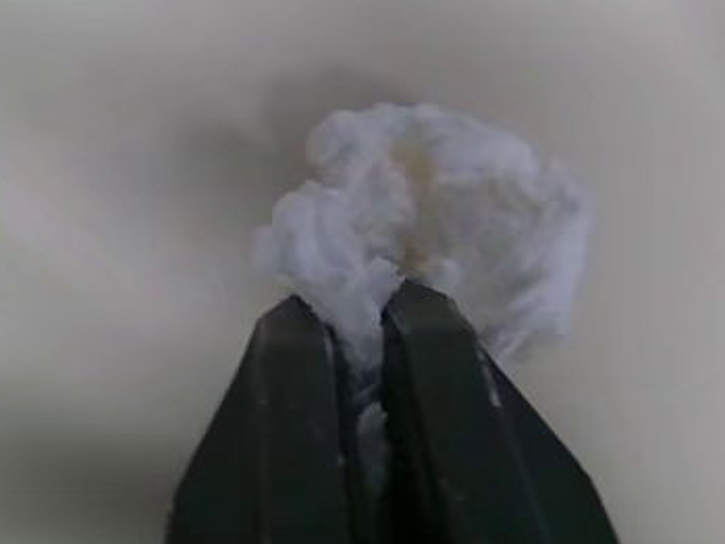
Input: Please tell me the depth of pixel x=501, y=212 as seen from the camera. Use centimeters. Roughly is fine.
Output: 10 cm or so.
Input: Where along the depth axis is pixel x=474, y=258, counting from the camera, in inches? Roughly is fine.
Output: Roughly 4 in.
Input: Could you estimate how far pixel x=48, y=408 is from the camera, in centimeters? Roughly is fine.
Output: I'd say 10 cm.
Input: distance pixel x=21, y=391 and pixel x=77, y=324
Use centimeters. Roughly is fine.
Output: Around 1 cm.
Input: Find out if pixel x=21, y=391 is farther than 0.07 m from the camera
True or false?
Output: true
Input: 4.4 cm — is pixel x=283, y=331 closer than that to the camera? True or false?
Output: false
